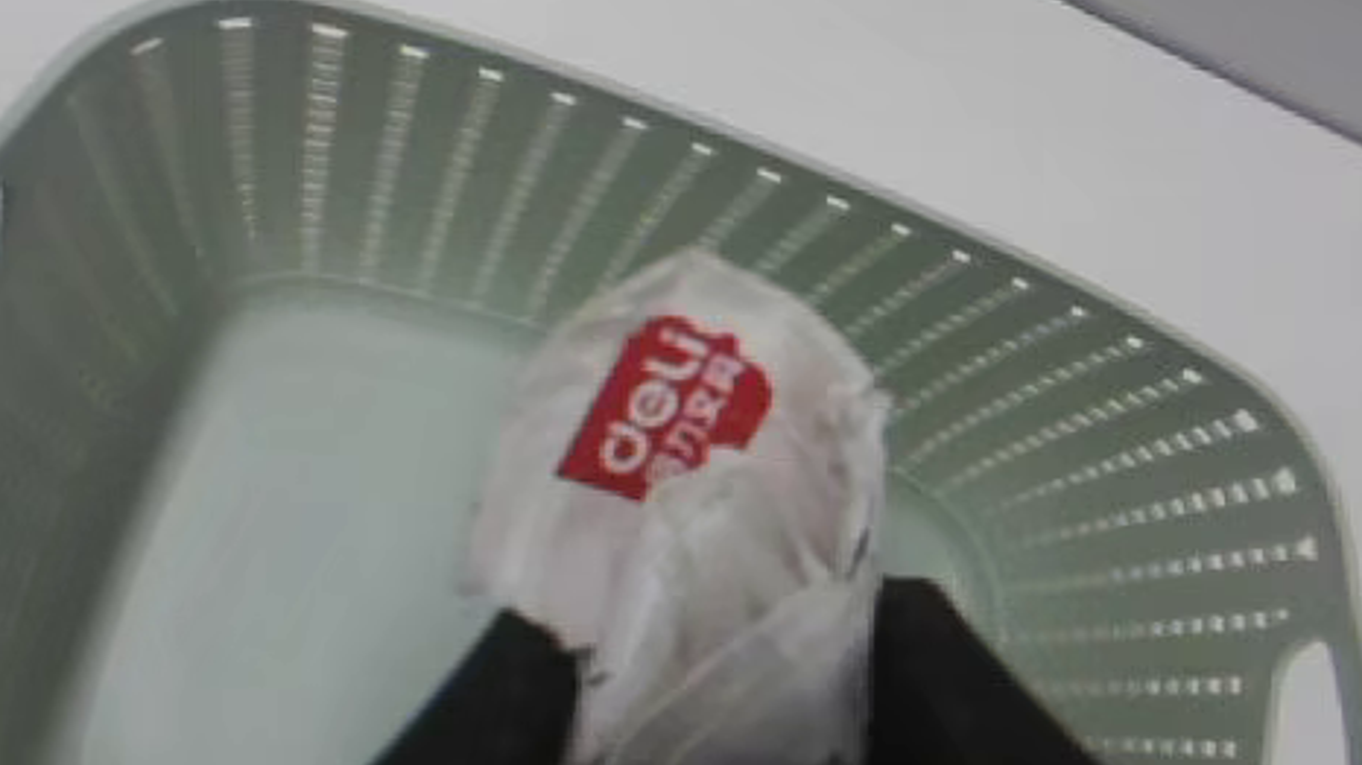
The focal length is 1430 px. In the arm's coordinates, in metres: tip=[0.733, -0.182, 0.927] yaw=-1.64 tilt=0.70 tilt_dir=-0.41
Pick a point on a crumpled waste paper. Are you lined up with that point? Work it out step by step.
Crumpled waste paper: at (688, 489)
Going straight down, the gripper lands at: (729, 703)
Error right in the image ≈ -0.008 m
Error up in the image ≈ 0.015 m
Image right, in the arm's axes = (cos(yaw), sin(yaw)) = (cos(-1.64), sin(-1.64)) = (-0.069, -0.998)
Image up, in the arm's axes = (-sin(yaw), cos(yaw)) = (0.998, -0.069)
Move = error right × image right + error up × image up = -0.008 × (-0.069, -0.998) + 0.015 × (0.998, -0.069) = (0.016, 0.007) m
Target = tip + move = (0.733, -0.182) + (0.016, 0.007) = (0.749, -0.175) m
Distance to move = √(0.016² + 0.007²) = 0.017 m
Lined up (within 0.02 m)? 0.017 < 0.02, so yes
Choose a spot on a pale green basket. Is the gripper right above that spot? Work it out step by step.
Pale green basket: at (355, 121)
Going straight down, the gripper lands at: (729, 703)
Error right in the image ≈ -0.031 m
Error up in the image ≈ 0.088 m
Image right, in the arm's axes = (cos(yaw), sin(yaw)) = (cos(-1.64), sin(-1.64)) = (-0.069, -0.998)
Image up, in the arm's axes = (-sin(yaw), cos(yaw)) = (0.998, -0.069)
Move = error right × image right + error up × image up = -0.031 × (-0.069, -0.998) + 0.088 × (0.998, -0.069) = (0.090, 0.025) m
Target = tip + move = (0.733, -0.182) + (0.090, 0.025) = (0.823, -0.157) m
Distance to move = √(0.090² + 0.025²) = 0.093 m
Lined up (within 0.02 m)? 0.093 ≥ 0.02, so no
